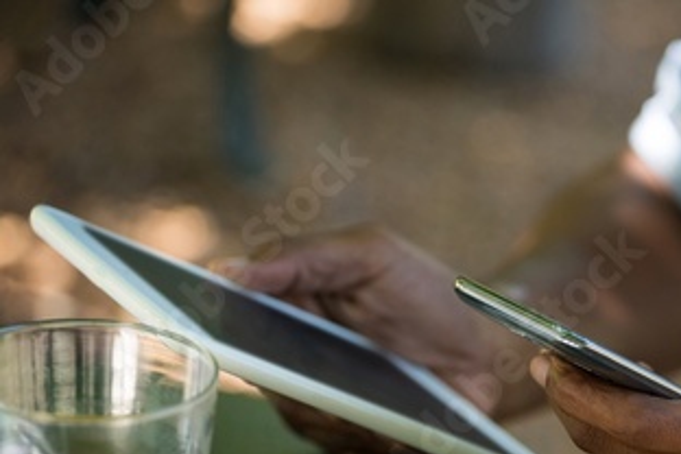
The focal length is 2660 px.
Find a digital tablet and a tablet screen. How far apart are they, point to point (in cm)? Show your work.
Digital tablet: at (297, 354), depth: about 102.7 cm
Tablet screen: at (293, 339), depth: about 106.0 cm
Difference across the image: about 0.8 cm
Depth difference = 106.0 - 102.7 = 3.3 cm
Total distance = sqrt(difference across the image^2 + depth difference^2) = sqrt(0.8^2 + 3.3^2) = 3.4 cm
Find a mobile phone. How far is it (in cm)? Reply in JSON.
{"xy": [570, 343], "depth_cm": 89.3}
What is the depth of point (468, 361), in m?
1.237
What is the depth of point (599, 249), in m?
1.370
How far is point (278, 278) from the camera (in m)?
1.153
